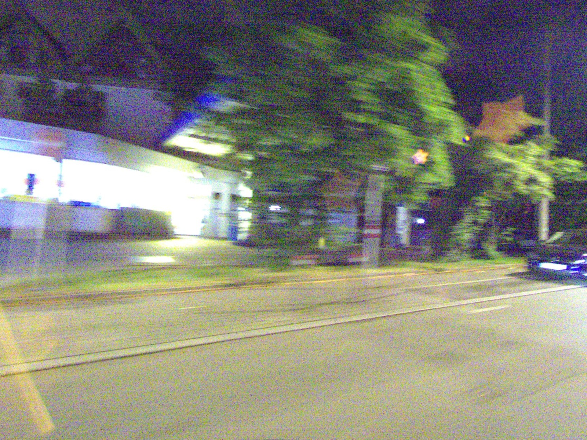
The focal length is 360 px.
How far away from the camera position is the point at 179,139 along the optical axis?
17.0 metres

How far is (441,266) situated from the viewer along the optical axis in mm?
11584

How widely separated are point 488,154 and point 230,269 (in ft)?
26.0

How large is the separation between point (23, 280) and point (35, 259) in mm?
3107

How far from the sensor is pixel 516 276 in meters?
10.5

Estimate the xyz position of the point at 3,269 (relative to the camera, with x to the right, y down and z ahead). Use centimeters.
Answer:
(-669, 109, 797)

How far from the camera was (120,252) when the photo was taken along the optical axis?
10838 mm

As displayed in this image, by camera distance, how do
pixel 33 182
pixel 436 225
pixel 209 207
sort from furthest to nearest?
pixel 209 207 > pixel 33 182 > pixel 436 225

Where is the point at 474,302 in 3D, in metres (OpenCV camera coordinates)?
(3.43, 1.51, 7.05)

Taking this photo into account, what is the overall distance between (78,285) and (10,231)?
367 inches

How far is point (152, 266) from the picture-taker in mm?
8434

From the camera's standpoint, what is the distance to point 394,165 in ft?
25.2

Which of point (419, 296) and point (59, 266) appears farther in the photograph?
point (59, 266)

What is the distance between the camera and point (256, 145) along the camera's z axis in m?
9.48

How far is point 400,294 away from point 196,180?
637 inches

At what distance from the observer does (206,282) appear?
24.4 feet

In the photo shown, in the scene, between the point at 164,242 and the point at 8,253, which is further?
the point at 164,242

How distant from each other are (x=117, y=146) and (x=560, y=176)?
18.6 meters

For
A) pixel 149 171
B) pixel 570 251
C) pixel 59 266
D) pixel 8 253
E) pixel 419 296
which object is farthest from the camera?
pixel 149 171

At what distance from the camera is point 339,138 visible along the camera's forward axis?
7.21 m

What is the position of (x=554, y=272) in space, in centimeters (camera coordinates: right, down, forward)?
(699, 137, 1005)

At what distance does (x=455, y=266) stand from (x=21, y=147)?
1688 centimetres

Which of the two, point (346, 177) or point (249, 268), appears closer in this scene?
point (249, 268)
